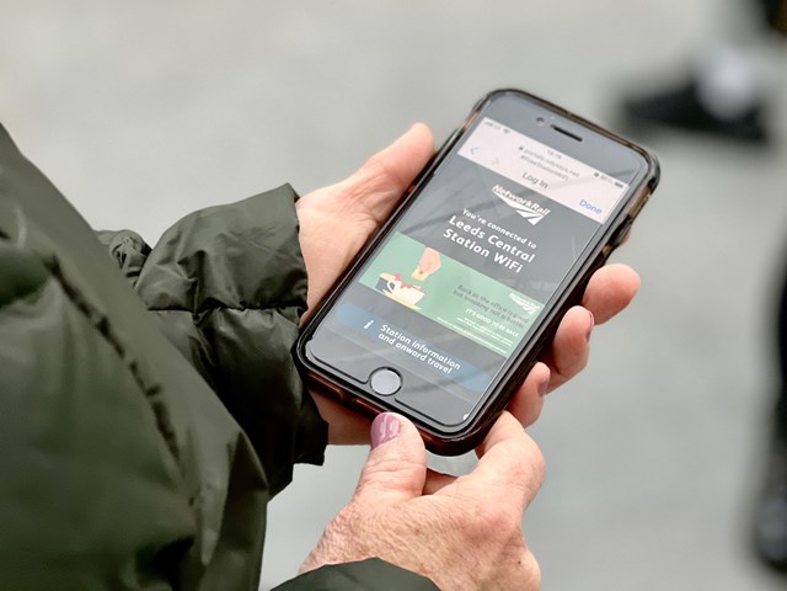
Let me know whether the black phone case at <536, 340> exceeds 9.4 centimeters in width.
no
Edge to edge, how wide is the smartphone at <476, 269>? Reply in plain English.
Width-wise, the smartphone at <476, 269> comes in at 6.9 centimeters.
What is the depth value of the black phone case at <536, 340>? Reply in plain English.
The camera is separated from the black phone case at <536, 340> by 61.1 centimeters.
